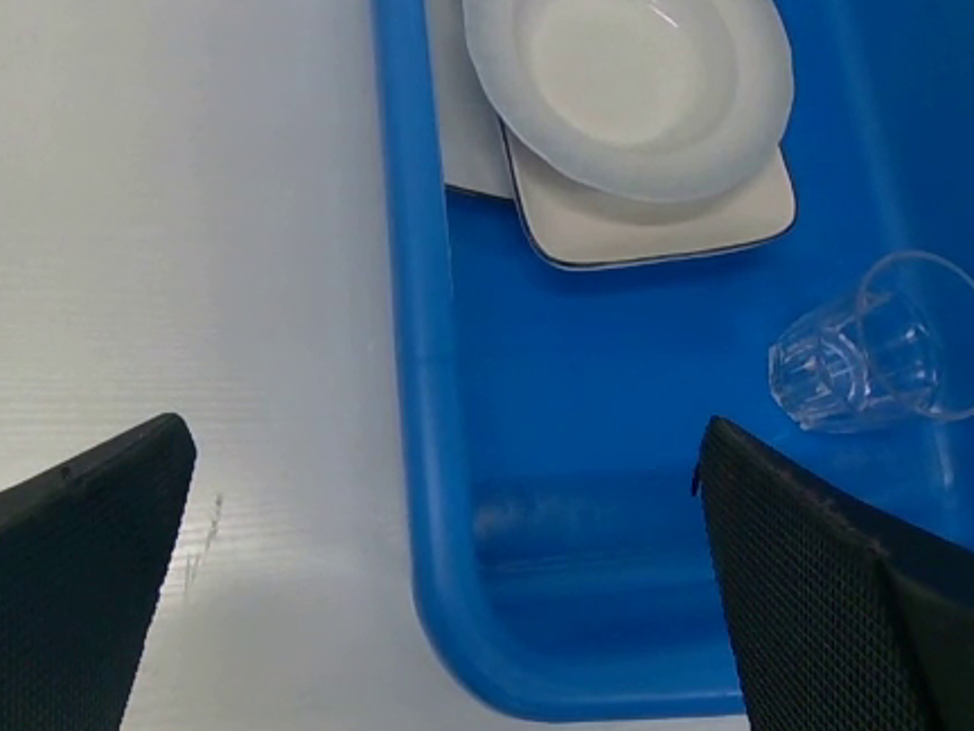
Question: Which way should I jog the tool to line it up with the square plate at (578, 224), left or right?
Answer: Right

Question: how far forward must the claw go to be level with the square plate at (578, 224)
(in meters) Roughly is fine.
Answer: 0.23 m

